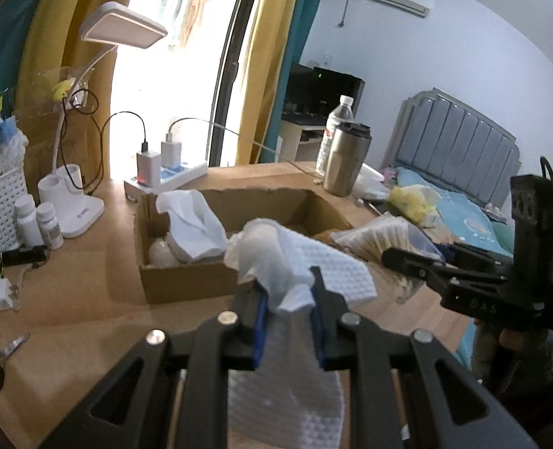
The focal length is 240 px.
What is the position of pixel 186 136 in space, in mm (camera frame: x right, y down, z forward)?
(-654, -626, 1550)

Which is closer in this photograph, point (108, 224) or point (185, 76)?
point (108, 224)

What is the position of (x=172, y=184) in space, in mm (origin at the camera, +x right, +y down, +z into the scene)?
(-198, -75, 418)

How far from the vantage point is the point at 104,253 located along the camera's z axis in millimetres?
257

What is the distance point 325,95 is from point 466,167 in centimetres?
155.6

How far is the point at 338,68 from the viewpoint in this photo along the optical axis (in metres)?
1.787

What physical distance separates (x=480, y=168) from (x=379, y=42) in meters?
1.571

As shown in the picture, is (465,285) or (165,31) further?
(165,31)

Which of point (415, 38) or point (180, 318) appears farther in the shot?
point (415, 38)

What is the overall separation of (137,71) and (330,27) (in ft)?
5.656

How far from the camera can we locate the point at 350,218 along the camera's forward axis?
1.527ft

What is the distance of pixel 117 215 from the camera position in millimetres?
326

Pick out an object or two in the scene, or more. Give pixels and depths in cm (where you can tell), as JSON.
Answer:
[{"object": "table", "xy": [76, 298]}, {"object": "box", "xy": [196, 278], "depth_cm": 21.5}, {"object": "white cloth", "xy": [289, 275], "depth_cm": 9.8}]

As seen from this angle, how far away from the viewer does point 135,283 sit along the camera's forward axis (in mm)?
239

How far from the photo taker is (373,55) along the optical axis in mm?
1629

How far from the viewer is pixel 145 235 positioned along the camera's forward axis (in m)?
0.272

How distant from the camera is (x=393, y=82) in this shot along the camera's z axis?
1.692 metres

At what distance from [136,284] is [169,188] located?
0.226 meters
